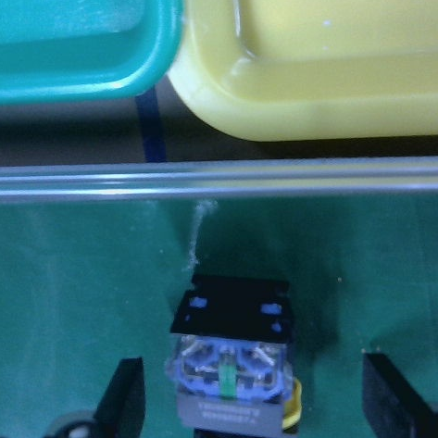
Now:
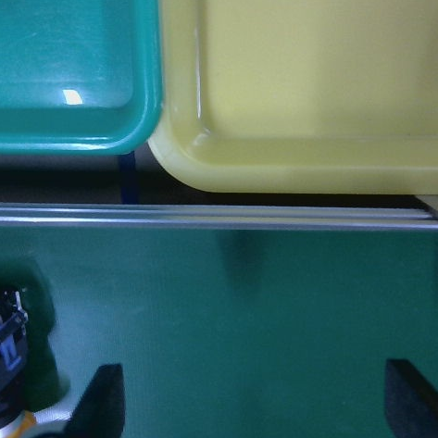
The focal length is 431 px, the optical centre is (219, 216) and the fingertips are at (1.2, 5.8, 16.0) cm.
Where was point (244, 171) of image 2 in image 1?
[304, 109]
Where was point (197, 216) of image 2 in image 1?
[236, 179]
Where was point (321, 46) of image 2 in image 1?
out of view
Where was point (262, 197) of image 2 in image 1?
[329, 145]
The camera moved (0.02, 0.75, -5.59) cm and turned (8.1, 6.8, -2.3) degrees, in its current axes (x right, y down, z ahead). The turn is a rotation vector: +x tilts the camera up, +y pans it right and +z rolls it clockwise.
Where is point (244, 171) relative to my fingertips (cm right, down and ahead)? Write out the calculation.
Match in image 1: (304, 109)
Lens distortion: small
Without the rotation = (304, 109) rotated by (-8.1, -6.8, 2.3) degrees = (253, 175)
Shift in x = 253 - 244 = 9 px, too small to triangulate
Estimated depth: about 21.0 cm
Right of the camera = (x - centre x) * depth / focal length = (244 - 219) * 21.0 / 431 = 1.2 cm
Down from the camera = (y - centre y) * depth / focal length = (171 - 216) * 21.0 / 431 = -2.2 cm
From the fingertips = (right, down, depth) - fingertips = (1.2, -2.2, 21.0) - (1.2, 5.8, 16.0) = (0.0, -8.0, 5.0) cm
Between the fingers? no
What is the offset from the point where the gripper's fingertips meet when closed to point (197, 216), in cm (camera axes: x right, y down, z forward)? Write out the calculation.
Match in image 1: (236, 179)
Lens distortion: small
Without the rotation = (236, 179) rotated by (-8.1, -6.8, 2.3) degrees = (185, 240)
Shift in y = 240 - 216 = 24 px
Pixels from centre = 240 - 216 = 24 px
Depth = (focal length * move down - pixels from centre * move ahead) / shift = (431 * 0.75 - 24 * (-5.59)) / 24 = (323.25 - (-134.16)) / 24 = 457.41 / 24 = 19.1 cm
Right of the camera = (x - centre x) * depth / focal length = (197 - 219) * 19.1 / 431 = -1.0 cm
Down from the camera = (y - centre y) * depth / focal length = (216 - 216) * 19.1 / 431 = 0.0 cm
From the fingertips = (right, down, depth) - fingertips = (-1.0, 0.0, 19.1) - (1.2, 5.8, 16.0) = (-2.2, -5.8, 3.1) cm
Between the fingers? no
